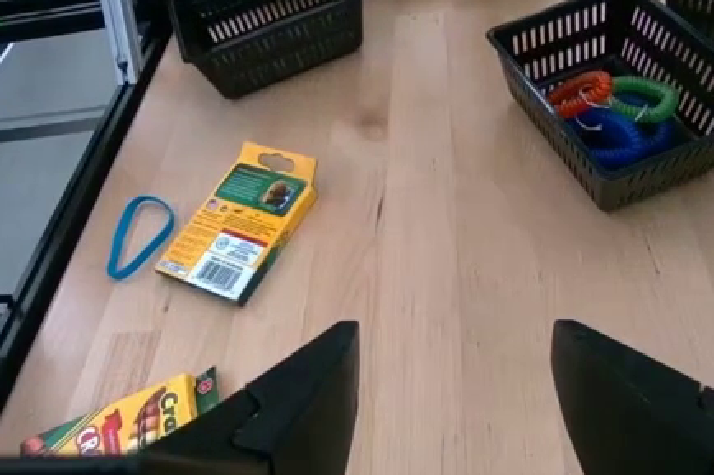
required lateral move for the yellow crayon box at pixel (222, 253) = Left.
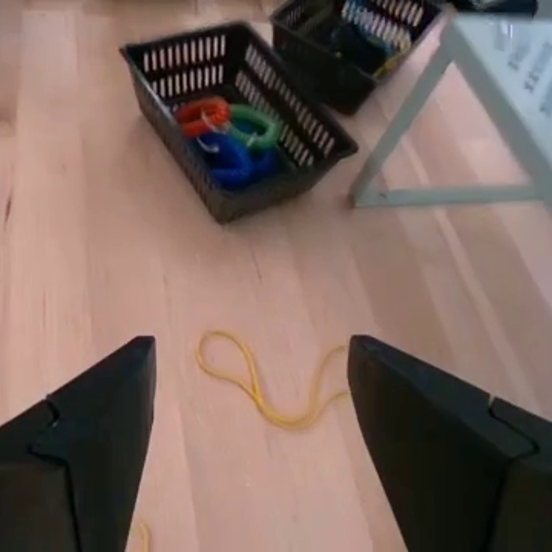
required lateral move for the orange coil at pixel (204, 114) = Left.
